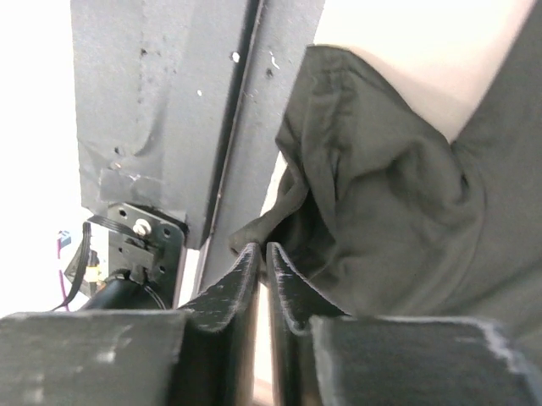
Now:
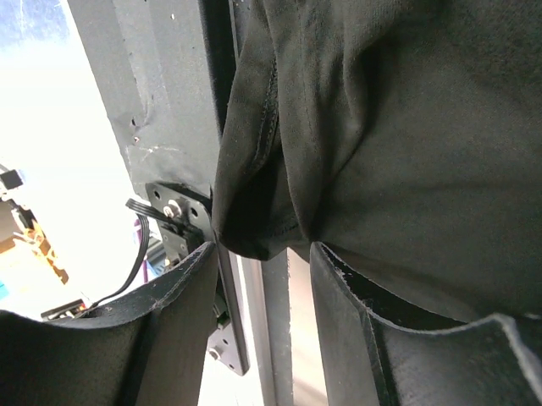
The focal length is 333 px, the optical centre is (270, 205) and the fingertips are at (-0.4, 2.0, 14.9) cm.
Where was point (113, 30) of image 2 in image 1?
[128, 79]
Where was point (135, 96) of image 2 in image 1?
[130, 132]
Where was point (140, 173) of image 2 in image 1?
[109, 193]
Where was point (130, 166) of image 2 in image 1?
[100, 185]
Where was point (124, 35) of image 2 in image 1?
[141, 87]
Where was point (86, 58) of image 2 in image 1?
[73, 84]
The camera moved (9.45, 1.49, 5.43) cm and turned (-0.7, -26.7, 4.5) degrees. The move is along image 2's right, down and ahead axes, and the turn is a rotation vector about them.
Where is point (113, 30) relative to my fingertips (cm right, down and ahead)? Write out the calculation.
Same point in image 1: (128, 79)
Lens distortion: small
Without the rotation = (128, 79) rotated by (0.7, 26.7, -4.5) degrees = (282, 90)
Shift in x = 282 - 113 = 169 px
Pixels from centre = 282 - 270 = 12 px
Depth = (focal length × move right - pixels from centre × move ahead) / shift = (333 × 9.45 - 12 × 5.43) / 169 = (3146.85 - 65.16) / 169 = 3081.69 / 169 = 18.2 cm
Right of the camera ≈ -8.7 cm
Down from the camera ≈ -9.7 cm
From the fingertips = (right, down, depth) - fingertips = (-8.7, -9.7, 18.2) - (-0.4, 2.0, 14.9) = (-8.3, -11.7, 3.3) cm
Between the fingers? no
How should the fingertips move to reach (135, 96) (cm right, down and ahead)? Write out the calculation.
Same point in image 1: (130, 132)
Lens distortion: small
Without the rotation = (130, 132) rotated by (0.7, 26.7, -4.5) degrees = (287, 138)
Shift in x = 287 - 135 = 152 px
Pixels from centre = 287 - 270 = 17 px
Depth = (focal length × move right - pixels from centre × move ahead) / shift = (333 × 9.45 - 17 × 5.43) / 152 = (3146.85 - 92.31) / 152 = 3054.54 / 152 = 20.1 cm
Right of the camera = (x - centre x) × depth / focal length = (135 - 270) × 20.1 / 333 = -8.1 cm
Down from the camera = (y - centre y) × depth / focal length = (96 - 205) × 20.1 / 333 = -6.6 cm
From the fingertips = (right, down, depth) - fingertips = (-8.1, -6.6, 20.1) - (-0.4, 2.0, 14.9) = (-7.7, -8.6, 5.2) cm
Between the fingers? no
